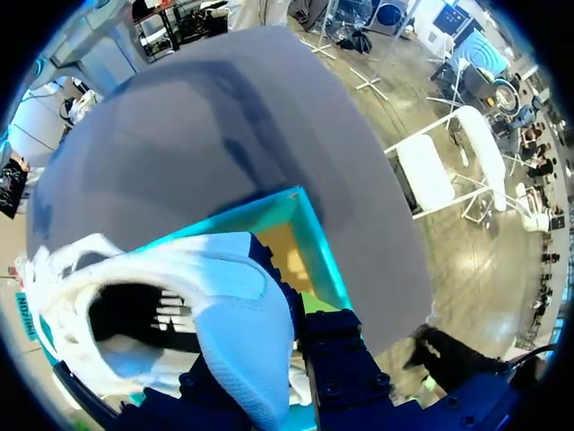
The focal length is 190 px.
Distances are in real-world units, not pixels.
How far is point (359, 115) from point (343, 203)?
21.1cm

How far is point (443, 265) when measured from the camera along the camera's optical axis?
1.131 meters

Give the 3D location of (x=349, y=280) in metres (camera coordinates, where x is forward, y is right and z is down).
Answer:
(0.301, 0.109, 0.103)

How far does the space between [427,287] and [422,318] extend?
0.238 feet

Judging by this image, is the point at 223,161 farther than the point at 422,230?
No

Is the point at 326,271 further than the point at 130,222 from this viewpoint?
No

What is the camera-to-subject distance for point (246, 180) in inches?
12.26

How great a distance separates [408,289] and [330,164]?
29.2cm

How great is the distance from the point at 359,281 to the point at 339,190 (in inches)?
6.40

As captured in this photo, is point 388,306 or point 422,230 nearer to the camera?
point 388,306

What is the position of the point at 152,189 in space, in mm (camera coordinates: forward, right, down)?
(299, -256, -58)

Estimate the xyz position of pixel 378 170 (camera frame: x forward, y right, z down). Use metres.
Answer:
(0.331, 0.183, -0.098)

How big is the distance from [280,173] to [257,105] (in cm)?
16.3

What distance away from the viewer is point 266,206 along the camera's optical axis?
16.9cm

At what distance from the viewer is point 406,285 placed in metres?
0.306

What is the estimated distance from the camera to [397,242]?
315mm

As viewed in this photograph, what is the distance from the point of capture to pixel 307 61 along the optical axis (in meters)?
0.364

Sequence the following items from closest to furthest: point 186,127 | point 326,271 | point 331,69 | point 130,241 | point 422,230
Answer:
point 326,271
point 130,241
point 186,127
point 422,230
point 331,69

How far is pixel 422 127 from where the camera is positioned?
4.272 feet

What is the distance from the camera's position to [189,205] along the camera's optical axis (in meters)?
0.300

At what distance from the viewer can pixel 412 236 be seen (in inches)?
12.56

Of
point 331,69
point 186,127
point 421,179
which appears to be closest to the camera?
point 186,127

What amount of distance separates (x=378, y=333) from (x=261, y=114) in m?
0.487
